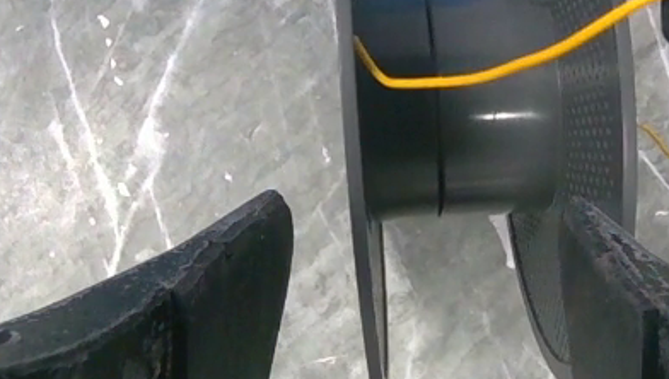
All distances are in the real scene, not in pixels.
- Q: distance between point [270, 330] and point [166, 106]?
- 0.249m
- Q: distance between point [651, 335] and point [306, 314]?
- 0.287m
- Q: distance between point [81, 151] and point [174, 103]?
- 0.049m
- Determine whether point [270, 330] is positioned farther from the camera than point [81, 151]. Answer yes or no.
- No
- I'm trying to figure out how much farther back point [166, 106] is than point [651, 335]. Any idea?
- 0.290m
- camera to point [174, 103] distance pls
- 0.369m
- Point [309, 87] is how far from the camera?
- 0.364m
